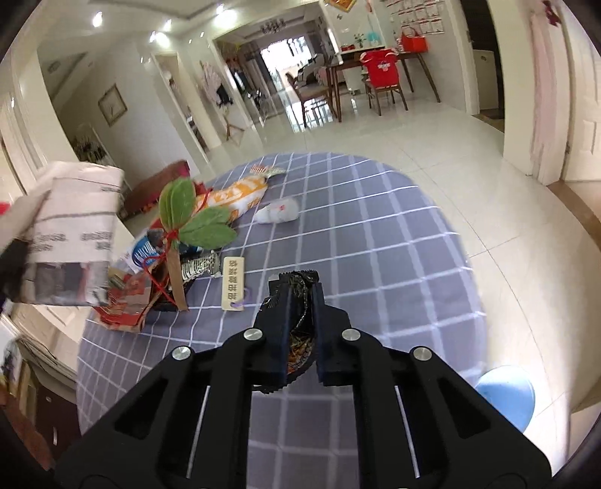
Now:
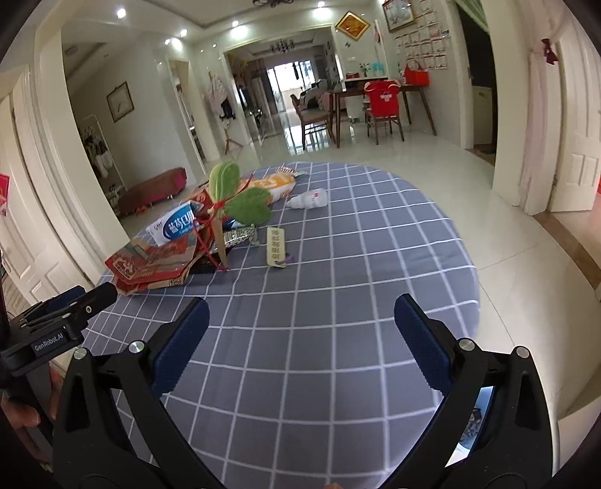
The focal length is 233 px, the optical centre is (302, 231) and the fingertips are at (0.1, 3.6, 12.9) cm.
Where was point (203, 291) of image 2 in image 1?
[167, 333]
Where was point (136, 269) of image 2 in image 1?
[114, 302]
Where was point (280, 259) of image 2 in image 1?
[236, 299]
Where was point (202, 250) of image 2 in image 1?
[158, 291]
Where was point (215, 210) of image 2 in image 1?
[169, 241]
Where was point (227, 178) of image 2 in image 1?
[179, 201]
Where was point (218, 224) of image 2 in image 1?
[174, 257]
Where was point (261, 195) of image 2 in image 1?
[218, 215]
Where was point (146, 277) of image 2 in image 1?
[118, 317]
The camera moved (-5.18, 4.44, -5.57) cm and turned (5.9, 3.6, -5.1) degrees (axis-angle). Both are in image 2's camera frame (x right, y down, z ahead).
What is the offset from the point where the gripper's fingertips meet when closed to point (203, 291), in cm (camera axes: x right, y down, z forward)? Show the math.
Match in image 1: (167, 333)
Lens distortion: too large to triangulate
Depth ≈ 22.4 cm
Right of the camera ≈ -10.5 cm
Down from the camera ≈ 6.4 cm
Offset = (right, down, depth) - fingertips = (-10.5, 6.4, 22.4) - (0.1, 3.6, 12.9) = (-10.6, 2.8, 9.5) cm
Between the fingers? no
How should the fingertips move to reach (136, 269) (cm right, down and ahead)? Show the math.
Match in image 1: (114, 302)
Lens distortion: too large to triangulate
Depth ≈ 25.0 cm
Right of the camera ≈ -22.4 cm
Down from the camera ≈ 5.2 cm
Offset = (right, down, depth) - fingertips = (-22.4, 5.2, 25.0) - (0.1, 3.6, 12.9) = (-22.5, 1.6, 12.1) cm
Between the fingers? no
